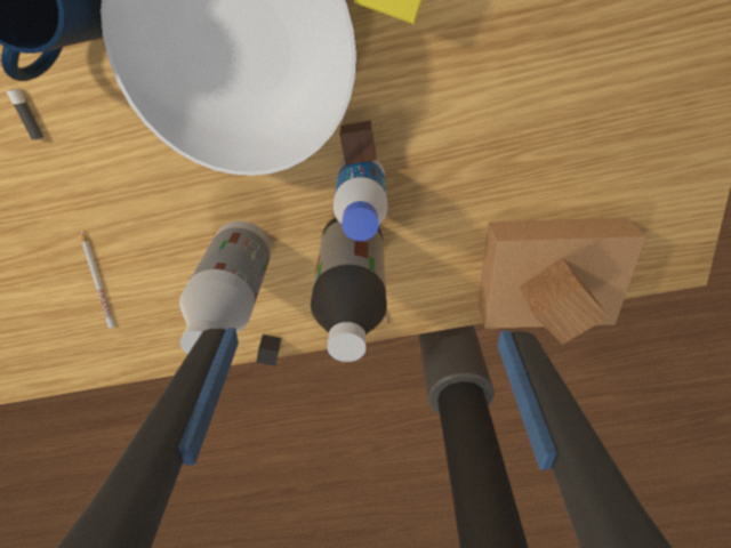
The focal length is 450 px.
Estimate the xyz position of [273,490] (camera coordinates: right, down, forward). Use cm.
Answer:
(-42.8, 100.7, 207.3)

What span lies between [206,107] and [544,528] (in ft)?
8.452

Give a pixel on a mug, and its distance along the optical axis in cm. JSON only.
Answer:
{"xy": [39, 27], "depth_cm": 33.7}

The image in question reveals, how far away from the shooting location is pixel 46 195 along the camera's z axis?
18.13 inches

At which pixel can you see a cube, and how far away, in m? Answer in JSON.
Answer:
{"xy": [358, 143], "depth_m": 0.401}

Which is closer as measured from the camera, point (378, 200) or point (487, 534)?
point (378, 200)

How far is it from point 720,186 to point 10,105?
2.274 ft

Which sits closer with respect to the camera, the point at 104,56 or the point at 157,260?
the point at 104,56

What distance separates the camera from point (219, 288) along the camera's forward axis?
38.3 centimetres

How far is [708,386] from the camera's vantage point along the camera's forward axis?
1.681 m

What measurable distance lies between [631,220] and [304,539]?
242.5 cm

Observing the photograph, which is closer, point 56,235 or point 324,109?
point 324,109

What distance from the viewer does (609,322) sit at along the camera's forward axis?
1.636 feet

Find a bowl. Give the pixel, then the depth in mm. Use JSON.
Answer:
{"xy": [234, 75], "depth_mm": 393}

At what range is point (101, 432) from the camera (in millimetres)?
1836

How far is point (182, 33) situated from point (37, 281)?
34.5cm

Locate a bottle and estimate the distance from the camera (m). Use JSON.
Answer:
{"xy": [360, 199], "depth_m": 0.367}

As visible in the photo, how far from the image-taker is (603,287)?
0.471 m

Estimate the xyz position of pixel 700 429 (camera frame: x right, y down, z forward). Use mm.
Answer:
(1372, 638, 1824)

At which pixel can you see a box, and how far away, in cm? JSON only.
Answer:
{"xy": [543, 246], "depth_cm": 44.4}

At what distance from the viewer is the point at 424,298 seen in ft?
1.752

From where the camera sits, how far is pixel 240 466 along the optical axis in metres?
1.968
